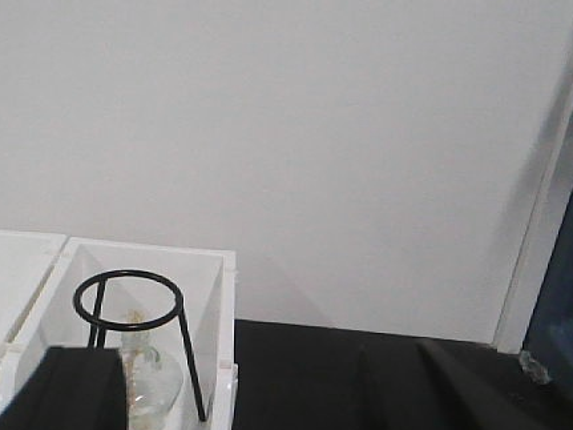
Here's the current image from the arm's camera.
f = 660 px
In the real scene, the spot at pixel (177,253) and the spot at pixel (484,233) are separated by 0.317 m, point to point.
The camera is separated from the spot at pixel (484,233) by 0.696 m.
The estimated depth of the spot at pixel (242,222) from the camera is 0.679 m.
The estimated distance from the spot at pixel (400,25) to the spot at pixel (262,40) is 0.126 m.
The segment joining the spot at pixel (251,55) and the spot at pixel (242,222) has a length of 0.171 m.
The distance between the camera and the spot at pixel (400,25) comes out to 0.610 m.
